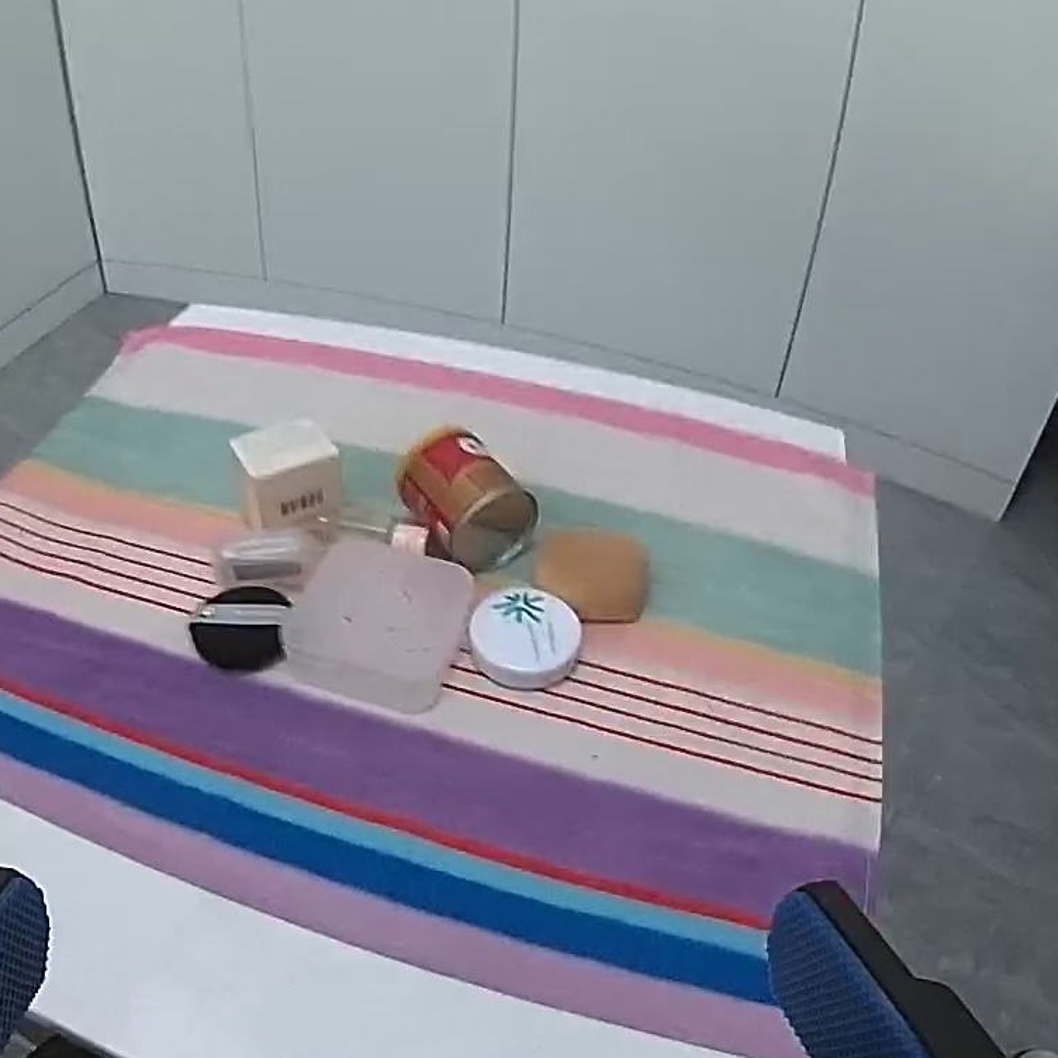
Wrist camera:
Looking at this image, is the white round compact too wide for a gripper whose fingers open to 0.07 m? Write 1 for yes and 0 for no.
Answer: 0
Hey, quick question: would the clutter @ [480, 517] be too wide for the gripper if the fingers open to 0.1 m? Write 1 for yes and 0 for no.
Answer: 0
camera frame: the location of the white round compact @ [526, 638] relative to the clutter @ [480, 517], as left/right, up/down, forward/back distances? (in metres) Use signs: + is right and down and forward.
Answer: 0.021, 0.063, -0.022
